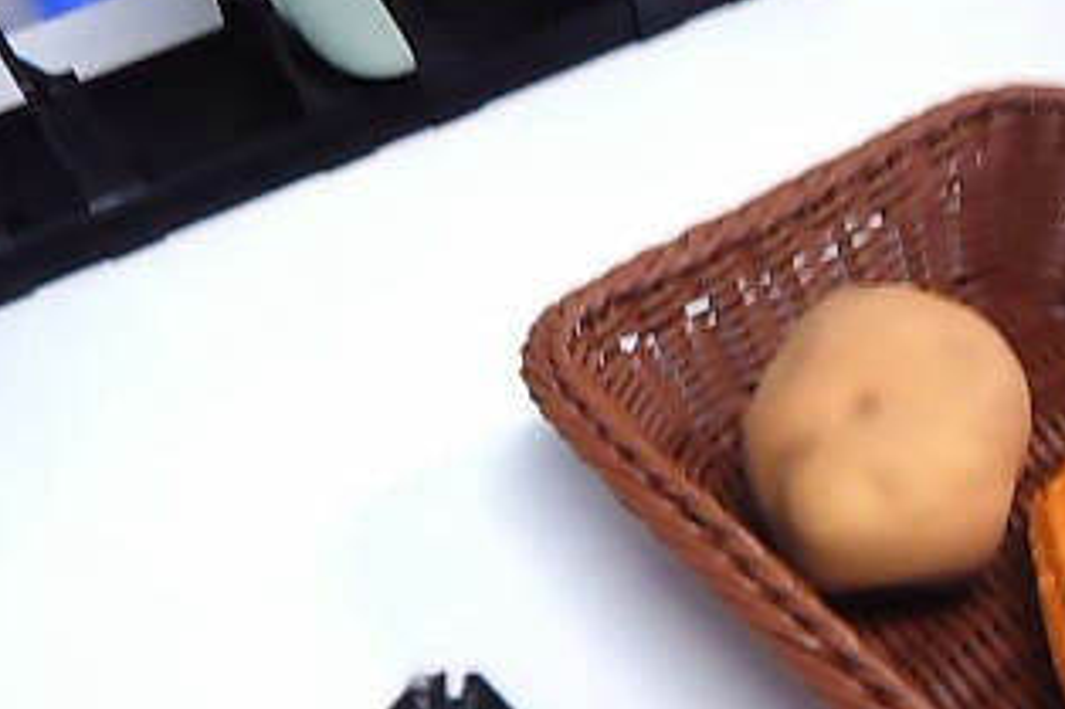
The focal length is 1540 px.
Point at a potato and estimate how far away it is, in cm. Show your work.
Position in the image: (886, 415)
Edges: (744, 439), (1025, 439)
Span in pixels = 1025 - 744 = 281 px
Real span ≈ 6.5 cm
Distance = focal length * real span / span in pixels = 1540 * 6.5 / 281 = 35.6 cm
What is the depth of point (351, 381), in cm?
49.8
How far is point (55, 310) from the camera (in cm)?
55.8
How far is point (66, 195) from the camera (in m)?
0.587
